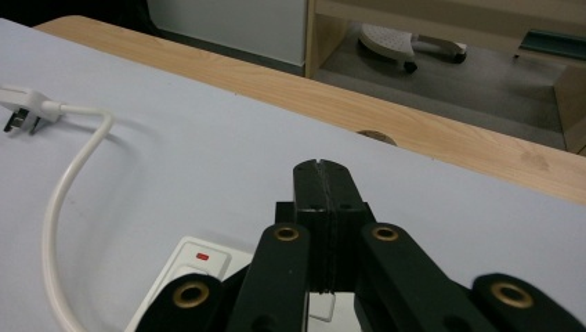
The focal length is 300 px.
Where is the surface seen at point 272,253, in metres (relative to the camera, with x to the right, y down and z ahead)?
(-0.004, 0.019, 0.064)

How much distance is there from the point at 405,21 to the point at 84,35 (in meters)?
1.090

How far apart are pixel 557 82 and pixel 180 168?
1.928 m

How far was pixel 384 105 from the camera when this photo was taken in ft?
1.133

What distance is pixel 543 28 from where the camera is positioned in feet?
3.249

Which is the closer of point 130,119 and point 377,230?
point 377,230

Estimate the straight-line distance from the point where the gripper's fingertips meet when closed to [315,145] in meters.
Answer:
0.154

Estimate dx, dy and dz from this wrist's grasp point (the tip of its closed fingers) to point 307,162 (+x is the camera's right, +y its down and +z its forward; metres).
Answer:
(-0.003, -0.008, 0.003)

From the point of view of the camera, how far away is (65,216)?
0.678 ft

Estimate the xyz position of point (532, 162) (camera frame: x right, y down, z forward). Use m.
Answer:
(0.232, -0.003, 0.288)

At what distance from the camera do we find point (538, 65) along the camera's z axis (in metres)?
1.665

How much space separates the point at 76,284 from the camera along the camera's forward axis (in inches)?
6.89

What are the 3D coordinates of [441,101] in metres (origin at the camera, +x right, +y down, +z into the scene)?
(0.694, -0.298, 1.394)

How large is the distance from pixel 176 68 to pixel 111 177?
7.91 inches

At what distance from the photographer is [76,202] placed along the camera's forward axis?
0.215 meters

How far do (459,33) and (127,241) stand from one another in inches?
50.32

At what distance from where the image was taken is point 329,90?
1.194 feet

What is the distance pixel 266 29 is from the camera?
1335 millimetres

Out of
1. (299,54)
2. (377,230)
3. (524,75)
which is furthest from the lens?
(524,75)

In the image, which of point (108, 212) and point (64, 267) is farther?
point (108, 212)

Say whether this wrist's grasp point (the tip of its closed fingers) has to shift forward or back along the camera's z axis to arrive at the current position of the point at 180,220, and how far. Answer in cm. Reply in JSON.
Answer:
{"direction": "forward", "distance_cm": 9.5}

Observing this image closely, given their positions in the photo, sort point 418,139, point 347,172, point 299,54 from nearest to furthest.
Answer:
point 347,172, point 418,139, point 299,54

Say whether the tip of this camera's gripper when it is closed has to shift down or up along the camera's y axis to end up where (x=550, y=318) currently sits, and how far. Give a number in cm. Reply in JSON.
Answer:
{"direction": "down", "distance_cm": 1.9}

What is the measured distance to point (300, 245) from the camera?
6.7cm

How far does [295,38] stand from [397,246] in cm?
137.7

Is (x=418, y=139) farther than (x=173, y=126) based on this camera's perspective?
Yes

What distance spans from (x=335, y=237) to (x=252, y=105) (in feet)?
0.795
